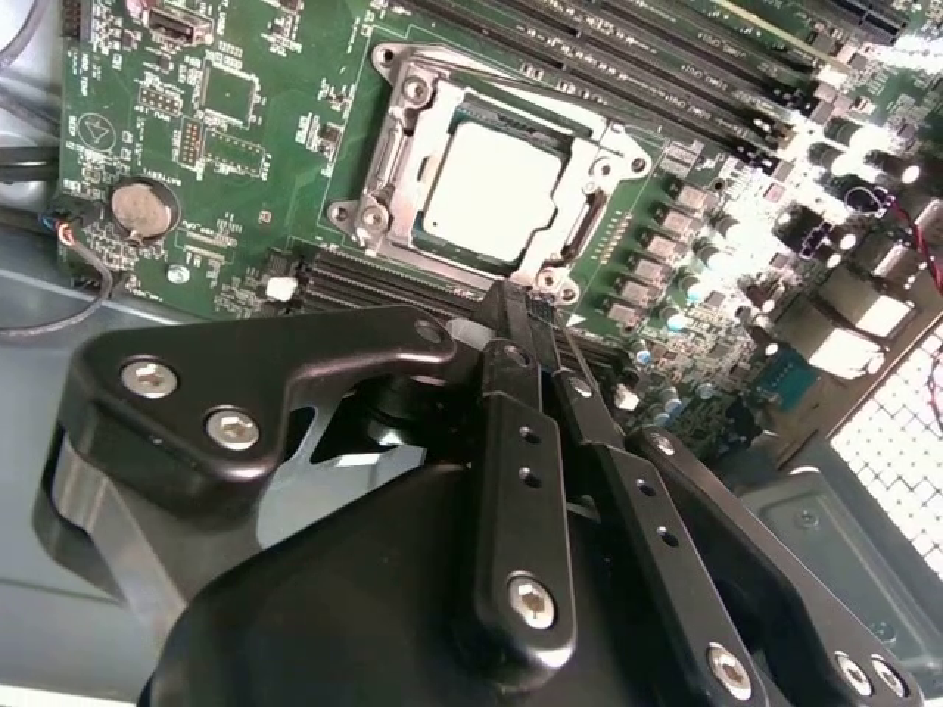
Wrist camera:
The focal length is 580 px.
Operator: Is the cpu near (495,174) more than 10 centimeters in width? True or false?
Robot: false
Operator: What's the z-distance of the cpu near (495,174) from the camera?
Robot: I'd estimate 20.1 centimeters.
